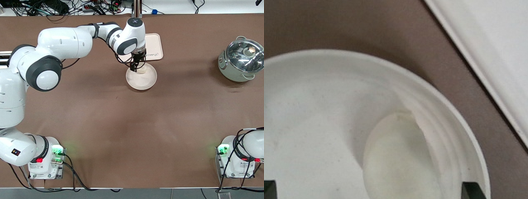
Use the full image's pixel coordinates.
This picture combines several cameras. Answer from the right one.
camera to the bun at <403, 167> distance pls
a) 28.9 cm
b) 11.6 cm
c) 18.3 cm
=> c)
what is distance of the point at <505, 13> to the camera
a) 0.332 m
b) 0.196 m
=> b)
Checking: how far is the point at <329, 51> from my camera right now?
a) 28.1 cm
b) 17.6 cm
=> b)
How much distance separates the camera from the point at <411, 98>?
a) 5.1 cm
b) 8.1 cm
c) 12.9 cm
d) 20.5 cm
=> d)
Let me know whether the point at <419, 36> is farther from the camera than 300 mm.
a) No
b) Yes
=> a)
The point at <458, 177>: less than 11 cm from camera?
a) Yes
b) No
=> b)
